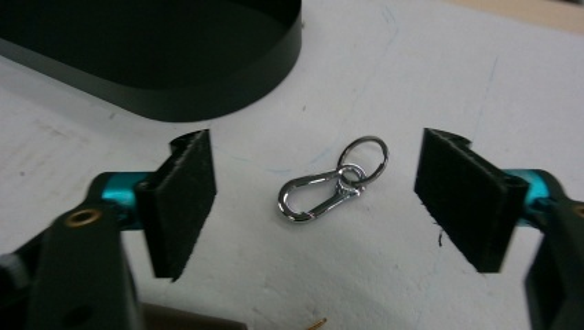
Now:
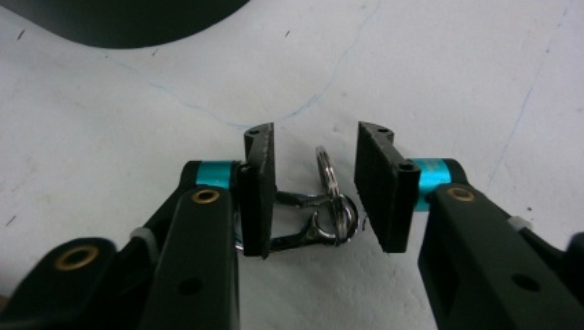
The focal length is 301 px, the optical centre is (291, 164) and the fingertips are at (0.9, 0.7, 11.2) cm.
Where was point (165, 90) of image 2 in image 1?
[219, 149]
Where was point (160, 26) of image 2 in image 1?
[216, 106]
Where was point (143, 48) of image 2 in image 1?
[202, 121]
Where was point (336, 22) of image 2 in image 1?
[337, 100]
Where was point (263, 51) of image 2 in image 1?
[288, 120]
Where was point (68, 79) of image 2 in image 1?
[146, 144]
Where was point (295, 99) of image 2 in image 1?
[313, 151]
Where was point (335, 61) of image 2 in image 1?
[339, 125]
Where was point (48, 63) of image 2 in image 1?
[132, 134]
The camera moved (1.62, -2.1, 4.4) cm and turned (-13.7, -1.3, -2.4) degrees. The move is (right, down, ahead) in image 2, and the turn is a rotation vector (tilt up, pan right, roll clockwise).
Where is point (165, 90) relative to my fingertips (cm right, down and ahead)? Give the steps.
Same point in image 1: (219, 149)
Lens distortion: small
With the camera's turn undone = (219, 149) rotated by (13.7, 1.3, 2.4) degrees = (226, 72)
Disparity in x = 226 - 165 = 61 px
Pixels from centre = 226 - 291 = -65 px
Depth = (focal length * move right - pixels from centre * move ahead) / disparity = (301 * 1.62 - (-65) * 4.4) / 61 = (487.62 - (-286)) / 61 = 773.62 / 61 = 12.7 cm
Right of the camera = (x - centre x) * depth / focal length = (165 - 291) * 12.7 / 301 = -5.3 cm
Down from the camera = (y - centre y) * depth / focal length = (90 - 164) * 12.7 / 301 = -3.1 cm
From the fingertips = (right, down, depth) - fingertips = (-5.3, -3.1, 12.7) - (0.9, 0.7, 11.2) = (-6.2, -3.8, 1.5) cm
Would the fingertips close on that exact spot? no
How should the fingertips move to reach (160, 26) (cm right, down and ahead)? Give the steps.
Same point in image 1: (216, 106)
Lens distortion: small
With the camera's turn undone = (216, 106) rotated by (13.7, 1.3, 2.4) degrees = (222, 23)
Disparity in x = 222 - 160 = 62 px
Pixels from centre = 222 - 291 = -69 px
Depth = (focal length * move right - pixels from centre * move ahead) / disparity = (301 * 1.62 - (-69) * 4.4) / 62 = (487.62 - (-303.6)) / 62 = 791.22 / 62 = 12.8 cm
Right of the camera = (x - centre x) * depth / focal length = (160 - 291) * 12.8 / 301 = -5.6 cm
Down from the camera = (y - centre y) * depth / focal length = (26 - 164) * 12.8 / 301 = -5.9 cm
From the fingertips = (right, down, depth) - fingertips = (-5.6, -5.9, 12.8) - (0.9, 0.7, 11.2) = (-6.5, -6.6, 1.6) cm
Would the fingertips close on that exact spot? no
